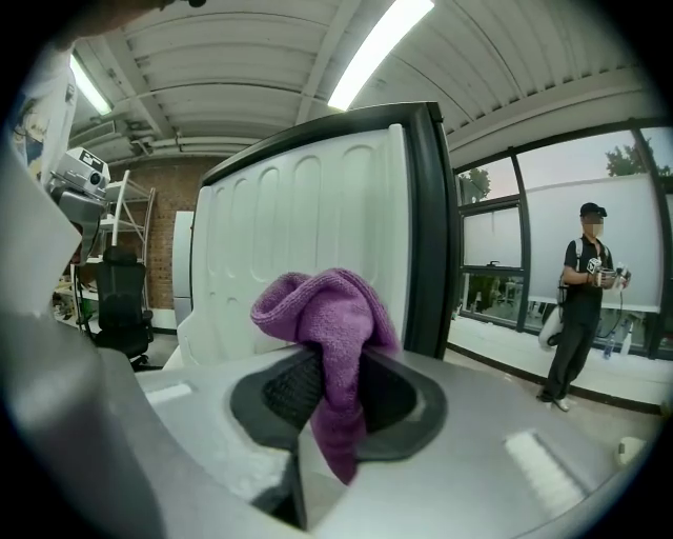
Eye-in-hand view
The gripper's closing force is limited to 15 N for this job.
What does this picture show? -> A fisheye view of a gripper pinching a purple cloth in a workshop-like room, with a person standing by the windows.
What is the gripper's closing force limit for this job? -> The closing force limit is 15 N.
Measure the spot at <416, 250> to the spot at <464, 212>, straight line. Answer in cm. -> The direct distance between the spot at <416, 250> and the spot at <464, 212> works out to 233.7 cm.
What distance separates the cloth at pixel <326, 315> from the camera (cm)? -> The cloth at pixel <326, 315> has a depth from the camera of 8.9 cm.
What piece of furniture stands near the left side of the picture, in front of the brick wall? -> A black office chair
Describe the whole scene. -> A gripper with dark pads holds a bunched purple cloth in front of a large white panel with a dark frame. Behind it is a room with a brick wall, a black office chair and bright ceiling lights. On the right, a person in dark clothes and a cap stands by large windows holding a device.
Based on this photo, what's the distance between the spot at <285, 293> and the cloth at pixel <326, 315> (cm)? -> The segment joining the spot at <285, 293> and the cloth at pixel <326, 315> has a length of 3.6 cm.
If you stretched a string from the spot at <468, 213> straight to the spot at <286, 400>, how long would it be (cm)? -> In the real scene, the spot at <468, 213> and the spot at <286, 400> are separated by 243.7 cm, point to point.
